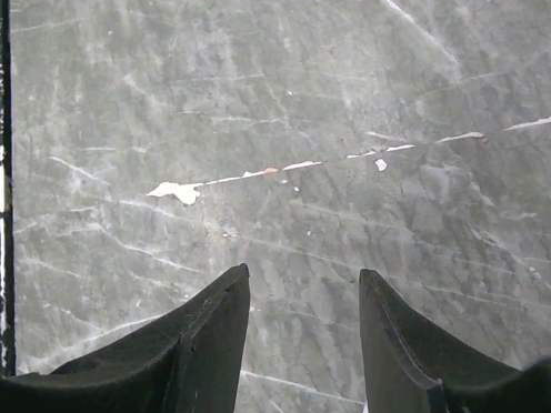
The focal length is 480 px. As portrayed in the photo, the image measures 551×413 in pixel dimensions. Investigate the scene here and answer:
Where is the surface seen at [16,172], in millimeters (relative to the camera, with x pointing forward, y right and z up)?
(356, -182, 24)

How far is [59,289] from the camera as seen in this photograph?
1.083ft

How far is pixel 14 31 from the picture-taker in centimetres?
38.1

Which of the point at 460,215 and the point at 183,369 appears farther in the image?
the point at 460,215

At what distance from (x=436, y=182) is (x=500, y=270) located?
0.206ft

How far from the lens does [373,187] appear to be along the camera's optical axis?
290mm

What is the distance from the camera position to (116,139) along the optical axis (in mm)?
341

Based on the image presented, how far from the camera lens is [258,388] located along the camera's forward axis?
285 mm

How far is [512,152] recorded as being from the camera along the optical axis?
274 millimetres

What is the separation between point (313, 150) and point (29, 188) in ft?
0.662

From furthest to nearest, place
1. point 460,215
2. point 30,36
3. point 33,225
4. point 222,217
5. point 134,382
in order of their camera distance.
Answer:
point 30,36 → point 33,225 → point 222,217 → point 460,215 → point 134,382

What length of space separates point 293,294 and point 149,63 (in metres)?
0.190

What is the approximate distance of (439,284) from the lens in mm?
270

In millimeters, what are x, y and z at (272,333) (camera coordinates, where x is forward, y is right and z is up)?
(289, -1, -76)

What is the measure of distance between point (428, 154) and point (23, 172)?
277mm

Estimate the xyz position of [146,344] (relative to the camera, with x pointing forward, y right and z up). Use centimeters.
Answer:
(8.7, -2.3, -2.5)

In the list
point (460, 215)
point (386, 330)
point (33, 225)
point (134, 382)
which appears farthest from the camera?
point (33, 225)

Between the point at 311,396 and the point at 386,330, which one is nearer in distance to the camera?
the point at 386,330

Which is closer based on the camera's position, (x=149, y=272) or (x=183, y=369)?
(x=183, y=369)

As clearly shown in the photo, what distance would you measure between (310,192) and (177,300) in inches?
4.24

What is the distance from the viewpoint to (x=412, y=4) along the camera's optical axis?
30.6cm

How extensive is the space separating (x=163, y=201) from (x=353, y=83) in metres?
0.145

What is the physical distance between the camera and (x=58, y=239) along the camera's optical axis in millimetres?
337
